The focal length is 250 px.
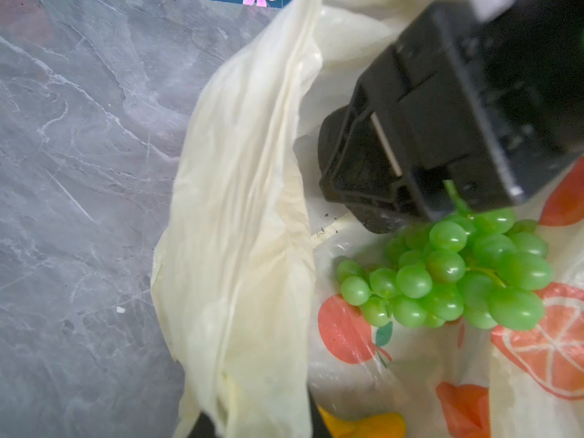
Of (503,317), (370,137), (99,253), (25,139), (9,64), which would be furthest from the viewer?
(9,64)

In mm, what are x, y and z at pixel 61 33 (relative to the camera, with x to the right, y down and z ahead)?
(-265, -200, 252)

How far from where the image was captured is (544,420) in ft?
0.405

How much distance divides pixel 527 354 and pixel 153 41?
413 mm

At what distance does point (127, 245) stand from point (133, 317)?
0.162ft

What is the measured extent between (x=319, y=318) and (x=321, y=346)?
1.7 centimetres

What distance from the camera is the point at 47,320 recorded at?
139 millimetres

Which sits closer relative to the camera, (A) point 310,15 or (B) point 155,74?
(A) point 310,15

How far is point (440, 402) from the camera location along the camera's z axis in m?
0.167

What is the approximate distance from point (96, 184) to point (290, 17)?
199 mm

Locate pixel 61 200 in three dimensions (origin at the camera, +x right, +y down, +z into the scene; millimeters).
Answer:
(-182, -14, 173)

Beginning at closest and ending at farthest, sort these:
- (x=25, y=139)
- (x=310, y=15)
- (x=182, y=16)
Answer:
(x=310, y=15)
(x=25, y=139)
(x=182, y=16)

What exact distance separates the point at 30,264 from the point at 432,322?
27.0 cm

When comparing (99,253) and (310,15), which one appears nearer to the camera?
(310,15)

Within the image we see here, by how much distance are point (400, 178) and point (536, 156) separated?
0.036m

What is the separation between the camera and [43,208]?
0.548ft

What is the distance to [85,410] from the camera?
12.6cm

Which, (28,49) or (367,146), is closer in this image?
(367,146)

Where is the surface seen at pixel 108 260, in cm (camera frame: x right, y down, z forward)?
(-13.3, 2.8, 16.3)

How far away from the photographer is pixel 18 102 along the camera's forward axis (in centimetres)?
20.2

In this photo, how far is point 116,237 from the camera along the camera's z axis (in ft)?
0.562

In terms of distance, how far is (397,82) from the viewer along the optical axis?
89 millimetres

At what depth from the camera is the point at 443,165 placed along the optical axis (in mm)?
87
